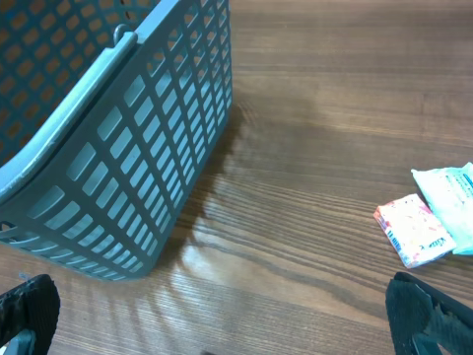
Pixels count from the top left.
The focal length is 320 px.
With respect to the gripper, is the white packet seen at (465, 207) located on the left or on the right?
Right.
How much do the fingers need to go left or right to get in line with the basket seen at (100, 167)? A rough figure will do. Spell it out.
Ninety-three millimetres left.
